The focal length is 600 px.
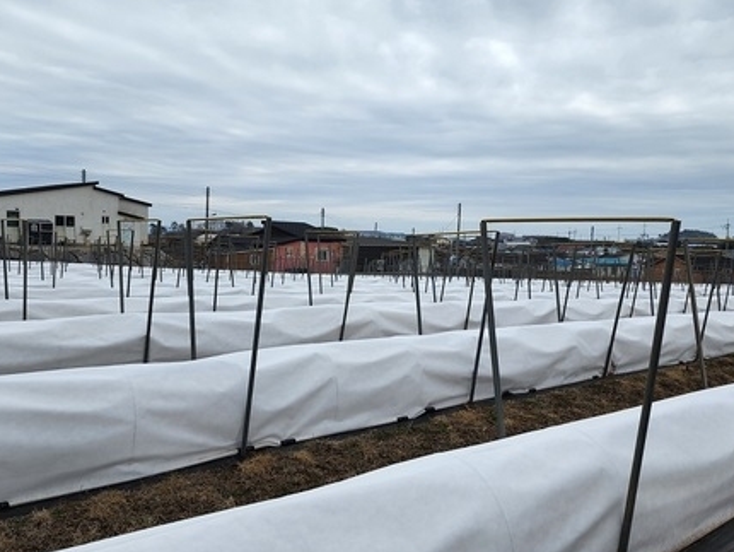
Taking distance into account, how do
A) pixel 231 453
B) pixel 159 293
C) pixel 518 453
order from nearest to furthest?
pixel 518 453 < pixel 231 453 < pixel 159 293

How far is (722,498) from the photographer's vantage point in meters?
3.29

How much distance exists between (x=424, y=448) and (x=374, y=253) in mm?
32752

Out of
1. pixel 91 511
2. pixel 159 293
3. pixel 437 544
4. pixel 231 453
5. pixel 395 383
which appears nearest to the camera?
pixel 437 544

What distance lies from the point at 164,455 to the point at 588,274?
21.0 metres

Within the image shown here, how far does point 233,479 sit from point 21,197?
134 ft

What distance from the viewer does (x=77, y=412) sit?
12.7ft

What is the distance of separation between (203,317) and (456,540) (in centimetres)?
587

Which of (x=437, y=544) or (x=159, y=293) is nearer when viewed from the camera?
(x=437, y=544)

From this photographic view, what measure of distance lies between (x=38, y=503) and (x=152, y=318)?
3398 mm

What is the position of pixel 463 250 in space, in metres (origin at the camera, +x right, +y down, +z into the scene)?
(2.65, -0.68, 16.60)

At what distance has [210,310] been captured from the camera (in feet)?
32.4

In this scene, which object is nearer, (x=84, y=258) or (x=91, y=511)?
(x=91, y=511)

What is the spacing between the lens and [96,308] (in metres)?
8.82

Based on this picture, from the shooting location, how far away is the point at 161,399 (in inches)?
166

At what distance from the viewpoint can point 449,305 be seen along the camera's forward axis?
31.9ft

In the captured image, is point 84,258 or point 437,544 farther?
point 84,258

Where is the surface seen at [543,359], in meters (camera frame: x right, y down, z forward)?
(2.11, 1.01, 7.16)

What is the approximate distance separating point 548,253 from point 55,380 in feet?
37.0

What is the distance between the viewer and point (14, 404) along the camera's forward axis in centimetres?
369

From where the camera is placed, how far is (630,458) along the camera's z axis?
287 cm

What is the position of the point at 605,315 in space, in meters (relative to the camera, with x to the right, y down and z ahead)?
(4.68, 0.79, 11.84)

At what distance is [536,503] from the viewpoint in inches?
94.5
